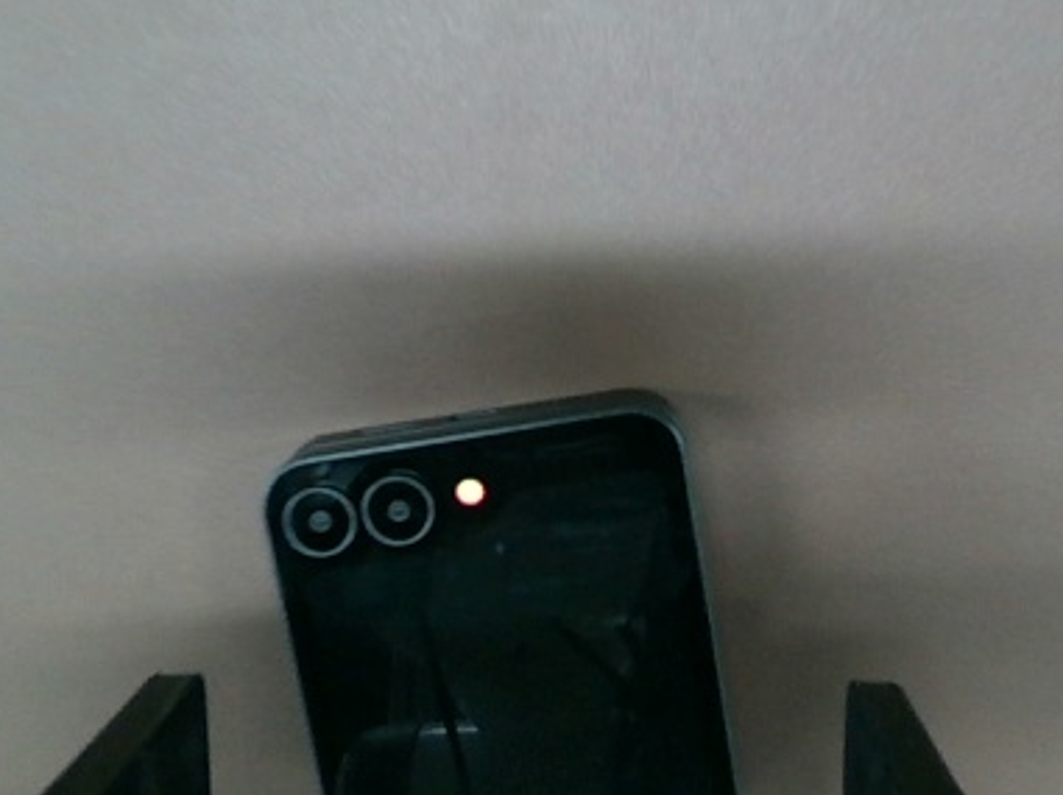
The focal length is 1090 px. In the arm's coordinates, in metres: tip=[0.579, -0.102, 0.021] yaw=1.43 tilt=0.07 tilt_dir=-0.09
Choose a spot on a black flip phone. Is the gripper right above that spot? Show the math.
Black flip phone: pixel (492, 578)
Where the gripper would land: (532, 676)
Error right in the picture ≈ -0.005 m
Error up in the picture ≈ 0.016 m
Picture right, in the arm's axes = (cos(yaw), sin(yaw)) = (cos(1.43), sin(1.43)) = (0.140, 0.990)
Picture up, in the arm's axes = (-sin(yaw), cos(yaw)) = (-0.990, 0.140)
Move = error right * picture right + error up * picture up = -0.005 * (0.140, 0.990) + 0.016 * (-0.990, 0.140) = (-0.017, -0.003) m
New position = tip + move = (0.579, -0.102) + (-0.017, -0.003) = (0.562, -0.105) m
Distance to move = sqrt((-0.017)^2 + (-0.003)^2) = 0.017 m
Lined up (within 0.02 m)? 0.017 < 0.02, so yes
